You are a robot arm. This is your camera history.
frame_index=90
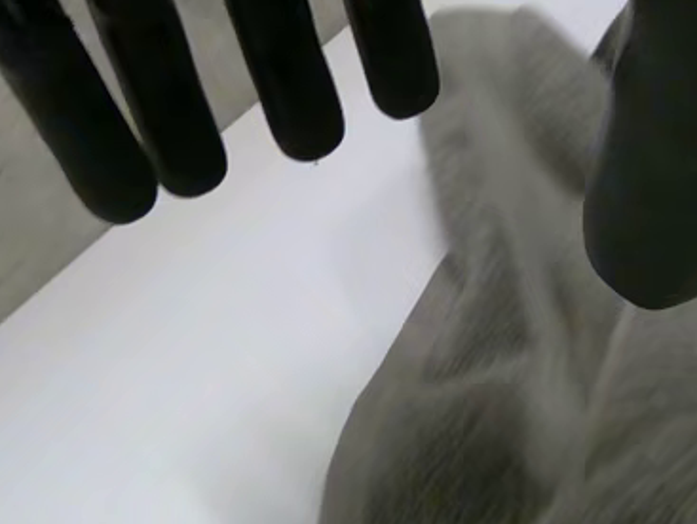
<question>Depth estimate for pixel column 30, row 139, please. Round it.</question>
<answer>0.63 metres.</answer>
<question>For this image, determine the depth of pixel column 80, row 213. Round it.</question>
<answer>0.67 metres.</answer>
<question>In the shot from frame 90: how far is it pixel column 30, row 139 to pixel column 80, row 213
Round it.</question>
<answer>0.08 metres.</answer>
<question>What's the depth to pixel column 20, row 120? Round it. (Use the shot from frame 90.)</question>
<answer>0.63 metres.</answer>
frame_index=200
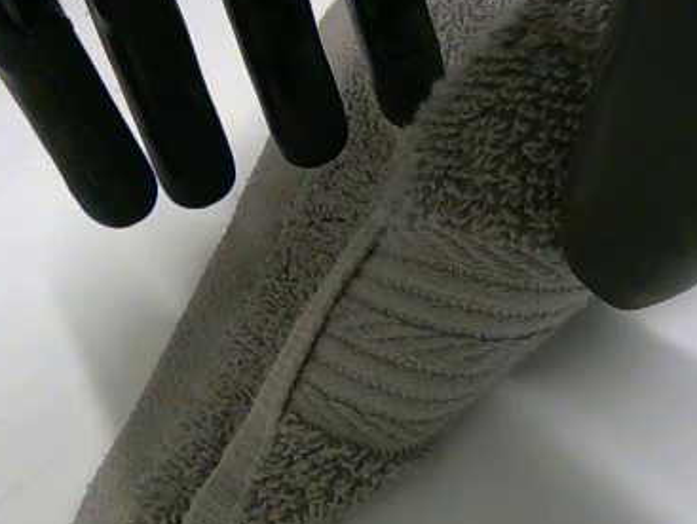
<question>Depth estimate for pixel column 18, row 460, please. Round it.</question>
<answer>0.18 metres.</answer>
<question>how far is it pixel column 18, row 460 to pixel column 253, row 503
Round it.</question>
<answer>0.07 metres.</answer>
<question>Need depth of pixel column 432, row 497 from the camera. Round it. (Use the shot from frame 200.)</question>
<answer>0.15 metres.</answer>
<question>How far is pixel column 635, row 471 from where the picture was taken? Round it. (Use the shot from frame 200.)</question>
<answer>0.14 metres.</answer>
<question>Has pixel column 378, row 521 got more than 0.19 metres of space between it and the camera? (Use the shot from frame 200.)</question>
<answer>No.</answer>
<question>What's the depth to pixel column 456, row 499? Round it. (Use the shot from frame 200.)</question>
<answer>0.15 metres.</answer>
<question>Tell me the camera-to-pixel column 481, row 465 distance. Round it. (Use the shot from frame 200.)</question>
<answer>0.15 metres.</answer>
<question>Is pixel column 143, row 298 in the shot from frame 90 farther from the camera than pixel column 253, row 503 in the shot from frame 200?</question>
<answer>Yes.</answer>
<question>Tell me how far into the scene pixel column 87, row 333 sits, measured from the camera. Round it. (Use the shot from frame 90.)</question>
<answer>0.52 metres.</answer>
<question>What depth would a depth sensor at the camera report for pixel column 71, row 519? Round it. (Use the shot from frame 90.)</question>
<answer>0.36 metres.</answer>
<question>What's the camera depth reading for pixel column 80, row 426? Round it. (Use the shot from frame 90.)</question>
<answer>0.43 metres.</answer>
